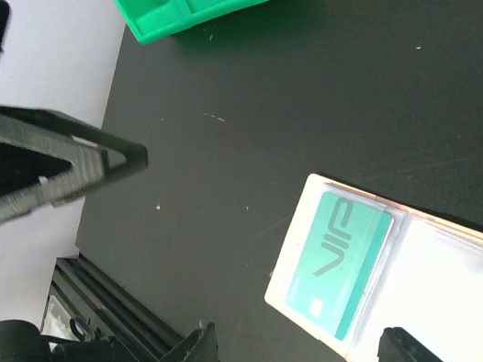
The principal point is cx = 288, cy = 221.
**Question:** What are the components, in millimetres, of the vector that starts at the fingertips and ends at the teal credit card? Use camera axes x right, y down, z forward.
**Answer:** [36, -27, 139]

